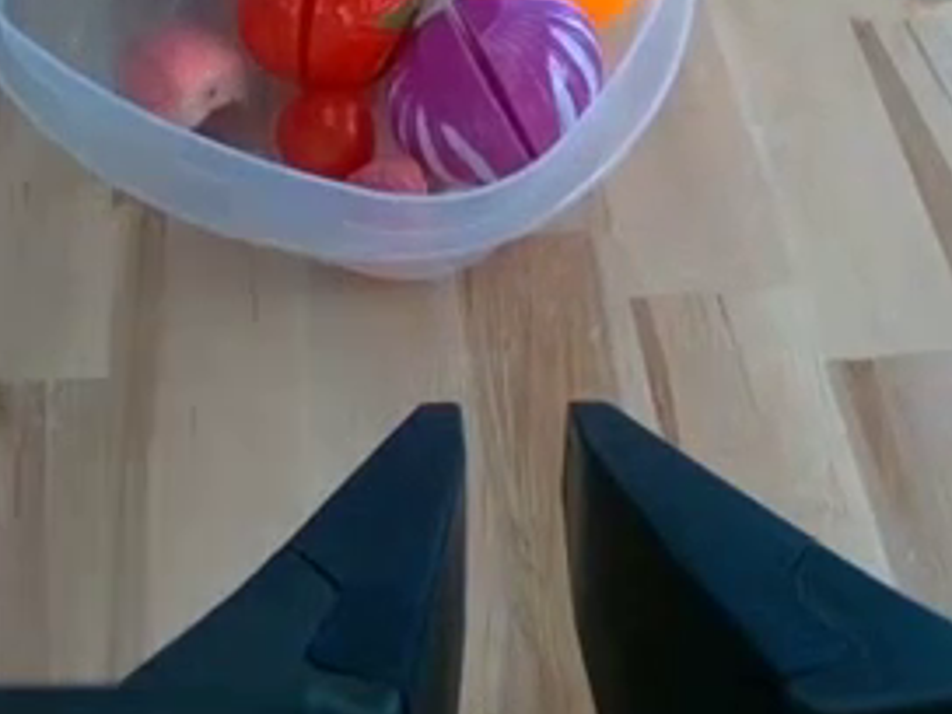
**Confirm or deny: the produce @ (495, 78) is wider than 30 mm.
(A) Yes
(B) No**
A

